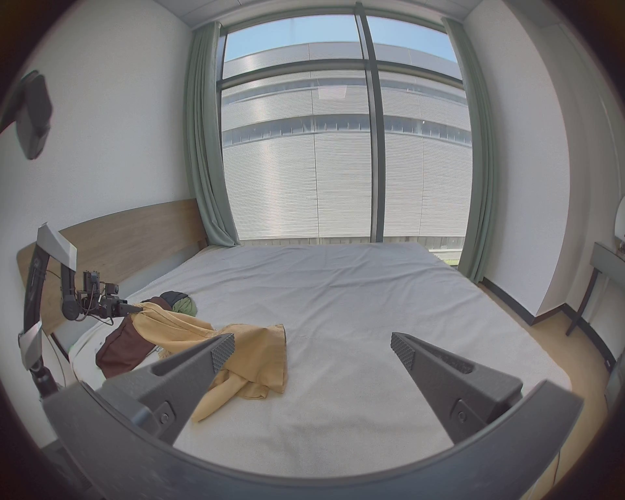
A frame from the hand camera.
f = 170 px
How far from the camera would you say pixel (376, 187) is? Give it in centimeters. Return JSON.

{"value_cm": 127.6}

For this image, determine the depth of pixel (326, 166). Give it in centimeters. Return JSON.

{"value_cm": 135.3}

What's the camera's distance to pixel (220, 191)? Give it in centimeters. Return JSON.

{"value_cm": 131.0}

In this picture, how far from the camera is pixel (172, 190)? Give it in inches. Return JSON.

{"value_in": 44.0}

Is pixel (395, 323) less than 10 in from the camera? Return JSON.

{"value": false}

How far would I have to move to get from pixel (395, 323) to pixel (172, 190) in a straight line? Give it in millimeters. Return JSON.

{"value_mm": 1752}

